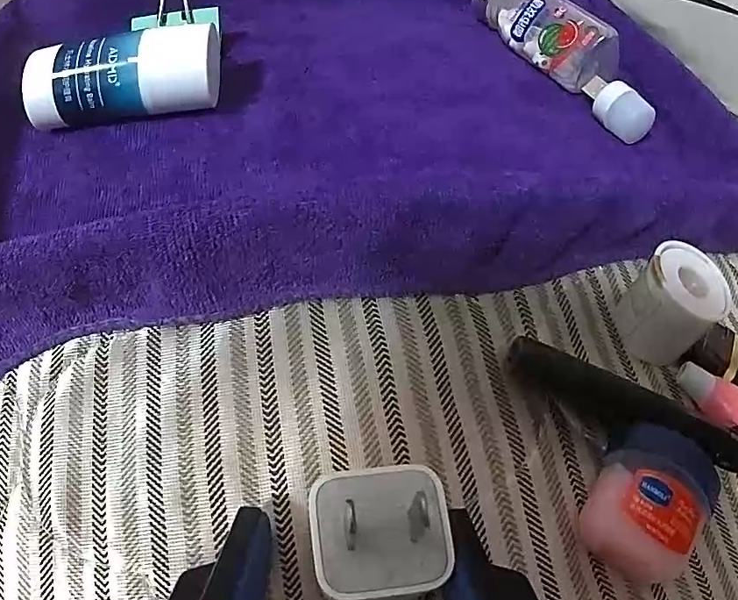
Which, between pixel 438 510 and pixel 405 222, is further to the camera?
pixel 405 222

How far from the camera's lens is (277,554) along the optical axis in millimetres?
115

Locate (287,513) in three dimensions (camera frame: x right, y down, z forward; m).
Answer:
(-0.020, 0.051, 0.121)

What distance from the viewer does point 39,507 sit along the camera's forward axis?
0.113 m

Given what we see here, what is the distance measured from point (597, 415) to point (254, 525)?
94mm

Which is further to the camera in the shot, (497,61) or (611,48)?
(497,61)

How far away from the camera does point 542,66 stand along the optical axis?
0.240 meters

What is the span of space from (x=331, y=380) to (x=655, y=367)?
106mm

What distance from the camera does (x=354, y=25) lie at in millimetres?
251

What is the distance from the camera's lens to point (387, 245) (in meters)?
0.141

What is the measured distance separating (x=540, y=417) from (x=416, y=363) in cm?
3.8

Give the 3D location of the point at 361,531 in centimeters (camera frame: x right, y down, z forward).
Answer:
(-0.1, 4.3, 9.4)

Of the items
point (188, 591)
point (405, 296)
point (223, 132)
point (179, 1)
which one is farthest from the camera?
point (179, 1)

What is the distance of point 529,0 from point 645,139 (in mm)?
90

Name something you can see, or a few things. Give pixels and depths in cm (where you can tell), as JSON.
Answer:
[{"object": "purple towel", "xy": [323, 164], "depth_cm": 18.5}, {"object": "white plug adapter", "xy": [378, 546], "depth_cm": 9.2}, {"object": "white-and-blue bottle", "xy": [119, 75], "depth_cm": 17.0}, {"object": "green binder clip", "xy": [176, 2], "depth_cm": 21.5}, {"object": "clear bottle", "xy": [551, 38]}]

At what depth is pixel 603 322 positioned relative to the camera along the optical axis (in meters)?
0.166

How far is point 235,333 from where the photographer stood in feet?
0.486

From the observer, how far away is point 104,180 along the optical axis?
17.5 centimetres
